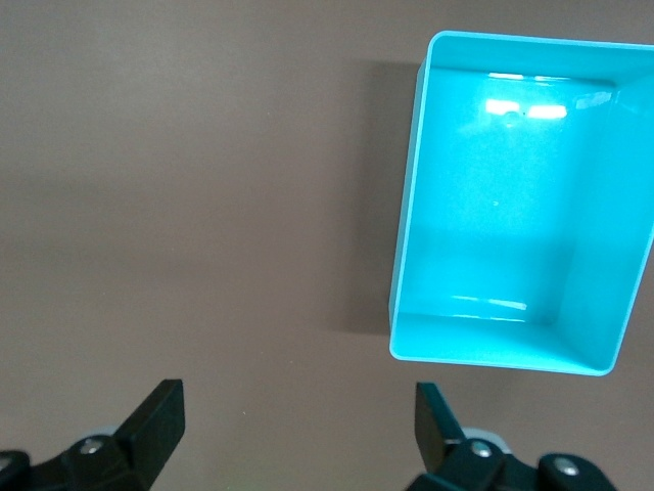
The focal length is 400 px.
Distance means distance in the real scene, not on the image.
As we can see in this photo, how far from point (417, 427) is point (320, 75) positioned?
398mm

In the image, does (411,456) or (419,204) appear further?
(411,456)

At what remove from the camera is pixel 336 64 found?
0.440 m

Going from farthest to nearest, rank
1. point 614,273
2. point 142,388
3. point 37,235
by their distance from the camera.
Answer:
1. point 142,388
2. point 37,235
3. point 614,273

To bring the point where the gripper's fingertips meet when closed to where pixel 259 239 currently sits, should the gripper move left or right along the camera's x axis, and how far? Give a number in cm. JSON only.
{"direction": "left", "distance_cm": 7.7}

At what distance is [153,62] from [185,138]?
0.088 metres

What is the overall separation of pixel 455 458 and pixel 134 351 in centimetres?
54.5

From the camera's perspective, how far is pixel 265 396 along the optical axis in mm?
558

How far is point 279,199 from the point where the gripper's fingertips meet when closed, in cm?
34.3

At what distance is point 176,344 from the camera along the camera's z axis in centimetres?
54.0

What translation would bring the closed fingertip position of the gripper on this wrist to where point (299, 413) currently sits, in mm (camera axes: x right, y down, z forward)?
(-31, 178, 399)

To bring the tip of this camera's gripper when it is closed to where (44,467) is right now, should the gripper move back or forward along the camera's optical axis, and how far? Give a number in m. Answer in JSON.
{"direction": "back", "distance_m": 0.058}

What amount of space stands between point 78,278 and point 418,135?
466 mm

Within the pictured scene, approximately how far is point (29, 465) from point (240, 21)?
0.447 m

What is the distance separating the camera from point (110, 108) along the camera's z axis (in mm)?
460

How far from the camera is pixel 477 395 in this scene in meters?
0.545

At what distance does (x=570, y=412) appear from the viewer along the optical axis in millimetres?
547

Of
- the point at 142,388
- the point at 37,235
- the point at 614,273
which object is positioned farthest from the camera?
the point at 142,388

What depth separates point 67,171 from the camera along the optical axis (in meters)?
0.482

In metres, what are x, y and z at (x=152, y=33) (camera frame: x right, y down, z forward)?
(-0.197, -0.239, 0.437)

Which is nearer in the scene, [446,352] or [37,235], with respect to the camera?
[446,352]

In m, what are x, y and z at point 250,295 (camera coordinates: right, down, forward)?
(-0.103, 0.063, 0.517)

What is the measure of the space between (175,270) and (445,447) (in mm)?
463

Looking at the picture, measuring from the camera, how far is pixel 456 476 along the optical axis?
0.093 metres

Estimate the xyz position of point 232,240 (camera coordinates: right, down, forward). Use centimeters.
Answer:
(-12.2, -0.8, 49.8)

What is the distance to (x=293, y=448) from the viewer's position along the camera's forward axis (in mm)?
580
